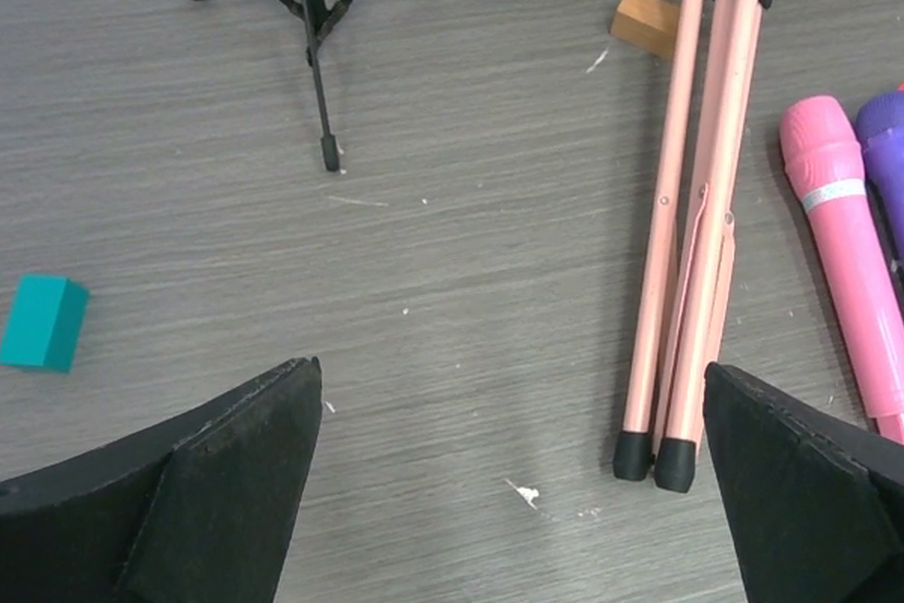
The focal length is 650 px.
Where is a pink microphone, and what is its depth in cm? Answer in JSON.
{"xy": [816, 134], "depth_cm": 39.8}
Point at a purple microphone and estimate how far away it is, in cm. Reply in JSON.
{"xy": [895, 127], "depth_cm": 40.2}
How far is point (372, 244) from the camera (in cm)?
40.0
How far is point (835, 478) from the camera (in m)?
0.09
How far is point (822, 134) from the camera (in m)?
0.40
